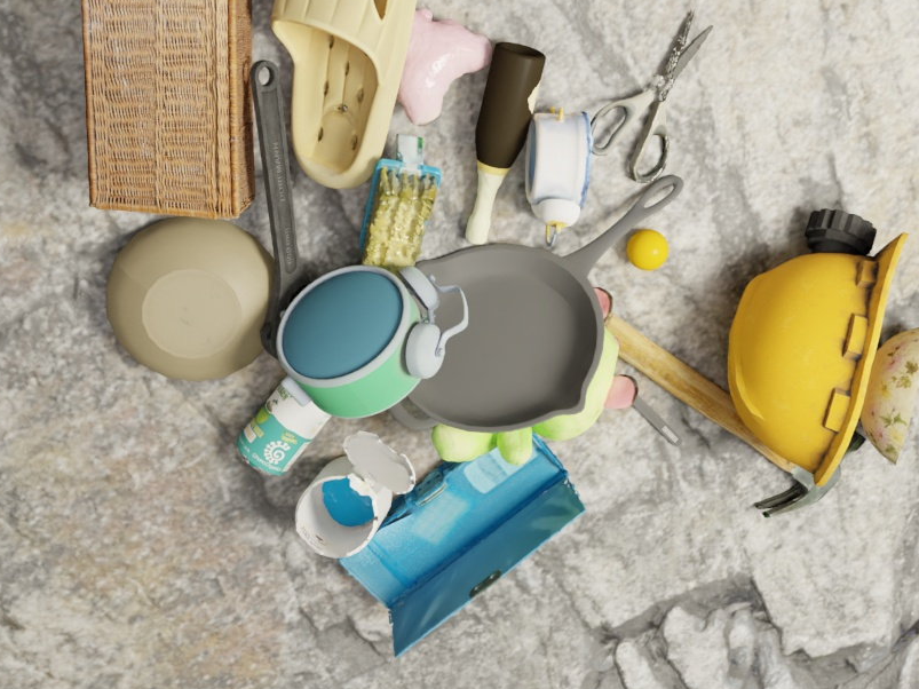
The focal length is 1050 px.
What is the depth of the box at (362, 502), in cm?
95.2
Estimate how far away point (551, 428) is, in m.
0.927
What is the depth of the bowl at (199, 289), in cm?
91.9
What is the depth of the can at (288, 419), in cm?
96.7
